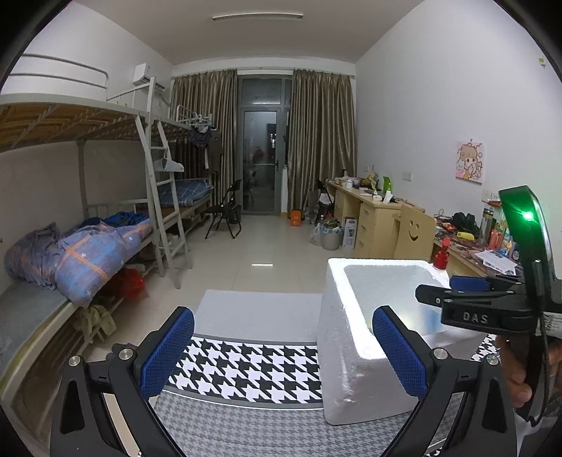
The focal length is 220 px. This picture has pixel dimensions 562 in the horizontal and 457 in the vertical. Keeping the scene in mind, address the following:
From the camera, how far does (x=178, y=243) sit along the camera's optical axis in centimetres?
200.1

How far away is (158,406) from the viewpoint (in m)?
0.20

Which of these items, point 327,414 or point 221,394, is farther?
point 221,394

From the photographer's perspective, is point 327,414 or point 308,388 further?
point 308,388

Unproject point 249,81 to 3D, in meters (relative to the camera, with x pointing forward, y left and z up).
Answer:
(3.062, 0.606, 2.965)

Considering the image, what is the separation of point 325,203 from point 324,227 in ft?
2.17

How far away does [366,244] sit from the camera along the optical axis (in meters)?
1.96

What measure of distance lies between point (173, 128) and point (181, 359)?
2.66 meters

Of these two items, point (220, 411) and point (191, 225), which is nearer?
point (220, 411)

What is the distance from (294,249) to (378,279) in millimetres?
2342

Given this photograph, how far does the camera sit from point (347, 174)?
3.38 meters

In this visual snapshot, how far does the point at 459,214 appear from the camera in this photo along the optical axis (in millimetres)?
1073

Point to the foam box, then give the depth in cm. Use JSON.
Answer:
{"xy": [338, 316], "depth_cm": 22.4}

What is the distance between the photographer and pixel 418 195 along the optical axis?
1819 millimetres

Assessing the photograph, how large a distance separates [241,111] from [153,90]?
92.87 inches

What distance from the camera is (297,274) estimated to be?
6.831 ft

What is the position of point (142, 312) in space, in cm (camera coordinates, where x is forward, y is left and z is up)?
(135.3, 107.9, -51.8)

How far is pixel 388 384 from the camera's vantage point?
158mm
